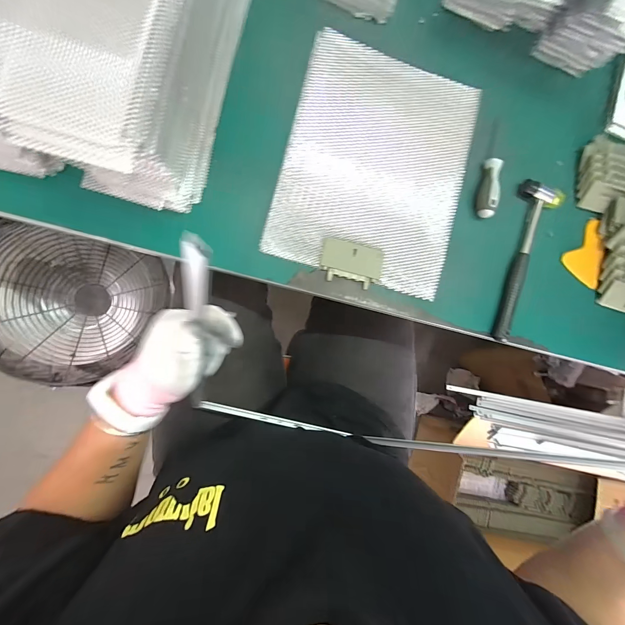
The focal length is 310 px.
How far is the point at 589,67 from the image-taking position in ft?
1.56

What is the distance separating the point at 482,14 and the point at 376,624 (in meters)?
0.71

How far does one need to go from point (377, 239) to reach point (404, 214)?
53 mm

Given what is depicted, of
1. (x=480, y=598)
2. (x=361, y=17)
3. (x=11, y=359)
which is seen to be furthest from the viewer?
(x=11, y=359)

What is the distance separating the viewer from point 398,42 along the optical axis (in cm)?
45.2

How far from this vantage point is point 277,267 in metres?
0.59

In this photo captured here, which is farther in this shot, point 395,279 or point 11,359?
point 11,359

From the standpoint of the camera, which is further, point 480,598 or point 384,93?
point 384,93

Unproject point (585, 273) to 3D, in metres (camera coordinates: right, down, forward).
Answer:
(0.430, -0.062, 0.491)

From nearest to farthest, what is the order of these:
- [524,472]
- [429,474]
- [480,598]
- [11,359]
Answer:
[480,598]
[11,359]
[429,474]
[524,472]

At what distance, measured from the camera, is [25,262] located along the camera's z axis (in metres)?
0.67

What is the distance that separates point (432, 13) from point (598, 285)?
0.48 m

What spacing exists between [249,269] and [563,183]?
1.730 ft

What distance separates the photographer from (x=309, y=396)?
529mm

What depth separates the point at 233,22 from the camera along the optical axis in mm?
401

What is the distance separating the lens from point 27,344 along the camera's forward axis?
69.6 centimetres

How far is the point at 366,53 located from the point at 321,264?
31.2 centimetres

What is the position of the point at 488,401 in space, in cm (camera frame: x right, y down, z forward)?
(39.8, 20.0, 70.3)

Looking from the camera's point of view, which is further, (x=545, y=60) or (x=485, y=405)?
(x=485, y=405)

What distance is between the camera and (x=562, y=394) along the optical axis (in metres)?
1.14

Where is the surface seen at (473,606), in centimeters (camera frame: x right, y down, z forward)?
(10.8, 19.6, 20.9)

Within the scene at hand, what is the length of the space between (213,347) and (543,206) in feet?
1.66

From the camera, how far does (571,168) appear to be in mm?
486
